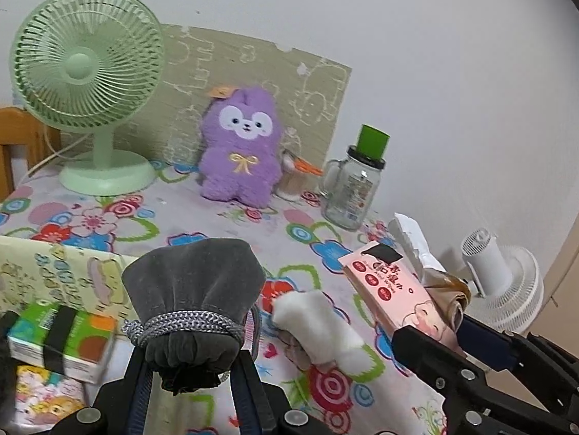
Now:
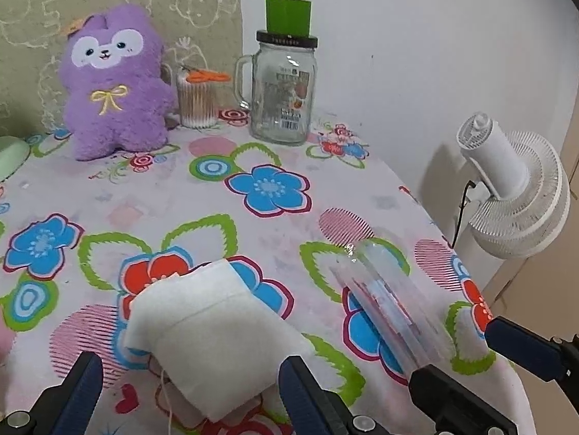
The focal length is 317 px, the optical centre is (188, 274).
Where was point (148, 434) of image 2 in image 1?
[283, 370]
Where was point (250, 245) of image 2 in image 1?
[327, 287]
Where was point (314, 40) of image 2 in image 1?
[383, 164]
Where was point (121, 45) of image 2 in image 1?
[258, 125]
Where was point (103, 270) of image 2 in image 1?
hidden
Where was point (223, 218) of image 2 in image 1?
[310, 267]
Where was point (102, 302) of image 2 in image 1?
hidden
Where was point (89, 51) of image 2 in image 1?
[235, 120]
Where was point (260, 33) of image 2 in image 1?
[350, 148]
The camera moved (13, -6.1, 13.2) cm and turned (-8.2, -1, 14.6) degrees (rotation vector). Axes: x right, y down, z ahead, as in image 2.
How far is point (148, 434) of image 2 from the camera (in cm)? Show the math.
In image 1: (283, 370)
Lens distortion: too large to triangulate
Depth ~ 15.3 cm
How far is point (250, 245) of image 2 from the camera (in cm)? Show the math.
In image 1: (327, 287)
Lens distortion: too large to triangulate
Depth ~ 24.1 cm
